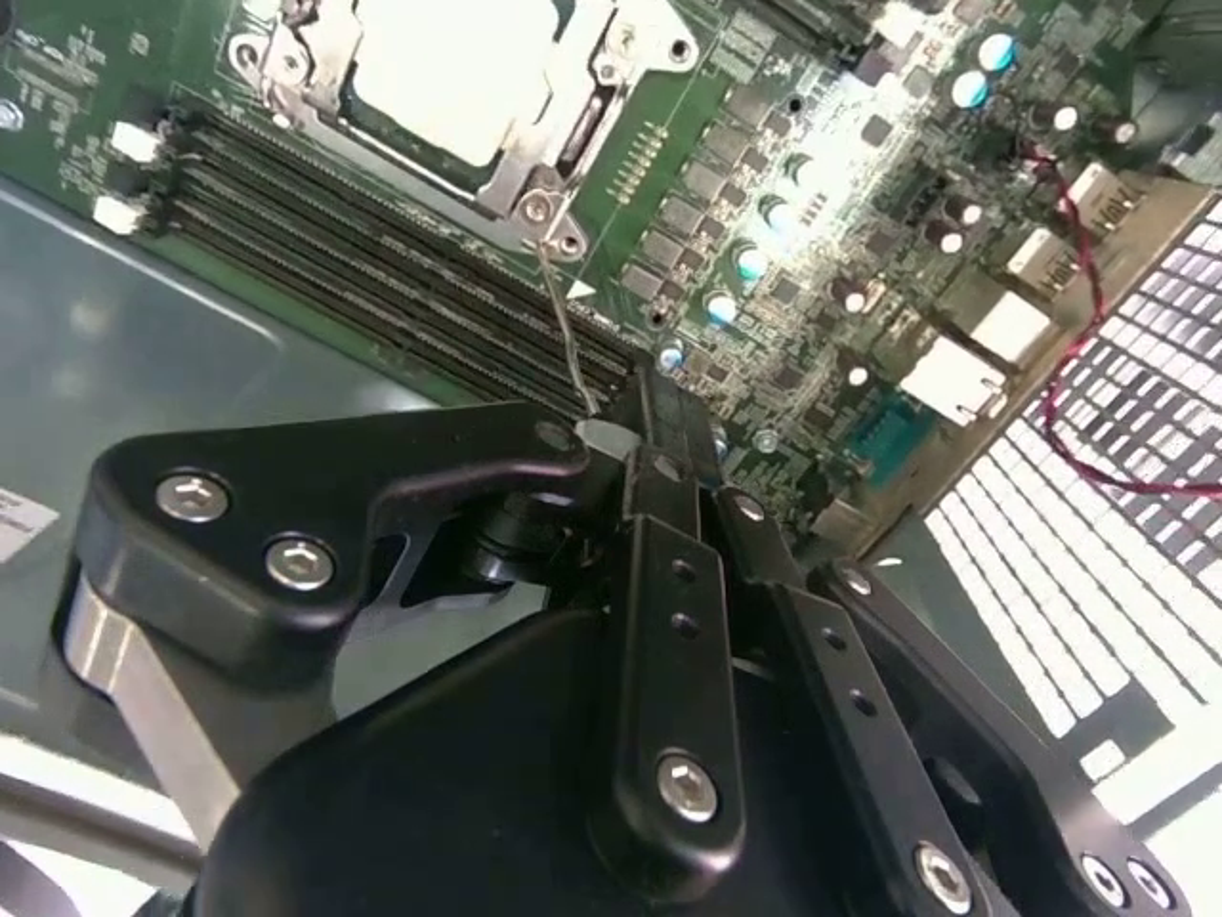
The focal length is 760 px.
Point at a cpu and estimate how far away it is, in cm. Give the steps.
Position in the image: (468, 79)
Endpoints: (352, 84), (547, 84)
Size in pixels = 547 - 352 = 195 px
Real size ≈ 4.9 cm
Distance = focal length * real size / size in pixels = 760 * 4.9 / 195 = 19.1 cm
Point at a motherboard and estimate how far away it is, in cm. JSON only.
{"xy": [841, 230], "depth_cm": 20.8}
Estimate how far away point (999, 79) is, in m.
0.189
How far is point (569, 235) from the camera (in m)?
0.211
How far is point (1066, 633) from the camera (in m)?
0.149
